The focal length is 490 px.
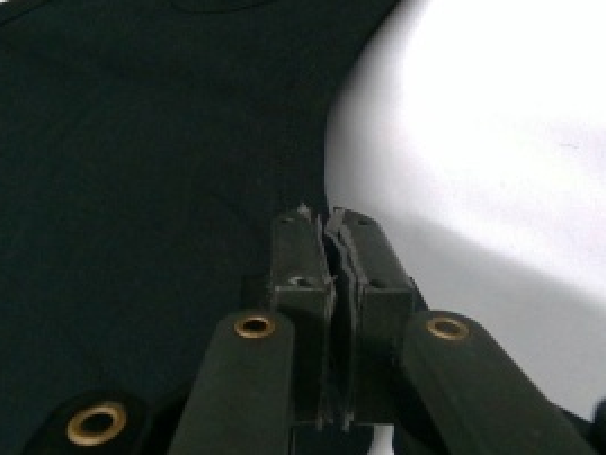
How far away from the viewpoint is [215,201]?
0.174 m

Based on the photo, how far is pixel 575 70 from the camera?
15.4 centimetres

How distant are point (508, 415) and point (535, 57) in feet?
0.460

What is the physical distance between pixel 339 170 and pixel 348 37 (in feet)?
0.198

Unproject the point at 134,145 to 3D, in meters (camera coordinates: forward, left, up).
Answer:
(0.203, 0.072, 0.035)

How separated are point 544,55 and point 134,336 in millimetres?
163

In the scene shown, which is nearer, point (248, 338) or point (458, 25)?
point (248, 338)

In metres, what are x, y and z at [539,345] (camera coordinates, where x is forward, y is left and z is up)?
(0.124, -0.057, -0.029)

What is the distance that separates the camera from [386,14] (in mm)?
191

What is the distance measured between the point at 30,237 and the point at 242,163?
103 millimetres

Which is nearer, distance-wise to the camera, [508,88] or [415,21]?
[508,88]

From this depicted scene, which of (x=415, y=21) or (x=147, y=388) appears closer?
(x=147, y=388)

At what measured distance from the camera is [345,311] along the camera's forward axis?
0.082m

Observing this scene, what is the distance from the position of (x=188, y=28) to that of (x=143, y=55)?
2.6 cm

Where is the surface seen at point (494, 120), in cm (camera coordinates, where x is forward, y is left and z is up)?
(15.5, -5.9, 3.3)

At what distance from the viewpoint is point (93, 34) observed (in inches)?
10.09

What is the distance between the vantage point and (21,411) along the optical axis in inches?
6.45

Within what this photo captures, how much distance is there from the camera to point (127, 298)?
17.1 cm

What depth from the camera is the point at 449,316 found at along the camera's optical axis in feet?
0.242

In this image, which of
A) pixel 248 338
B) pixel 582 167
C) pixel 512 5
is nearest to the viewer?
pixel 248 338

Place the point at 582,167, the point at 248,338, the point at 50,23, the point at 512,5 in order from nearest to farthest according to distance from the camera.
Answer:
the point at 248,338, the point at 582,167, the point at 512,5, the point at 50,23

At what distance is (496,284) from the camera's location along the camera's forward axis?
0.438 feet

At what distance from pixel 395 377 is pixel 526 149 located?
0.338ft
